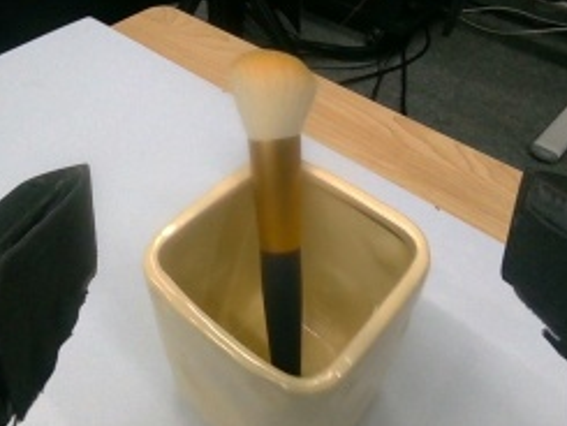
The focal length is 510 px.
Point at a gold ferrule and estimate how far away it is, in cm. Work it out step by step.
Location: (276, 153)
Endpoints: (275, 140), (275, 253)
Apparent size = 253 - 140 = 113 px
Actual size: about 4.5 cm
Depth = focal length * actual size / apparent size = 510 * 4.5 / 113 = 20.3 cm
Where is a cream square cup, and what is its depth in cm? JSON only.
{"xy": [269, 408], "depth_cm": 15.4}
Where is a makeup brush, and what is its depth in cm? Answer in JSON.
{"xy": [271, 82], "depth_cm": 18.0}
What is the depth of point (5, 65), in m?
0.46
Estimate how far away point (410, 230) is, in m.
0.18
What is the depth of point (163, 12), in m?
0.57
